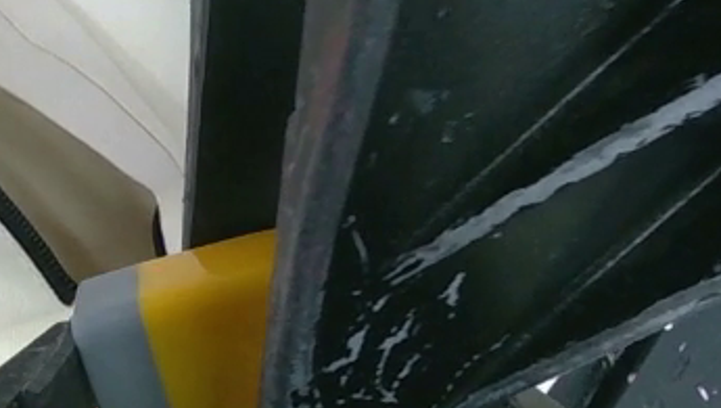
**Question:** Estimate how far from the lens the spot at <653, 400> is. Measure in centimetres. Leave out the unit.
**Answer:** 29.9

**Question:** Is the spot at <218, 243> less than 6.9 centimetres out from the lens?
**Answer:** no

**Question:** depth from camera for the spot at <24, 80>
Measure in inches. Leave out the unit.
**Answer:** 9.7

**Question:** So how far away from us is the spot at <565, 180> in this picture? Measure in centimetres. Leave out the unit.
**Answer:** 9.6

